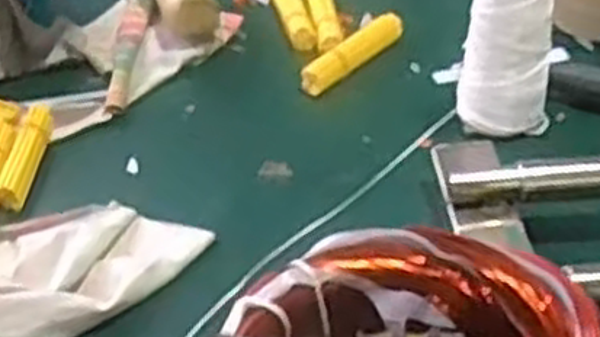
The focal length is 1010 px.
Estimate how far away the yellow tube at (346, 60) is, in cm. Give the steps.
Opposite edges: (301, 88), (401, 19)
True span ≈ 9.1 cm
Span in the image = sqrt((401 - 301)^2 + (88 - 19)^2) = 121 px
Distance = focal length * true span / span in the image = 1010 * 9.1 / 121 = 76.0 cm
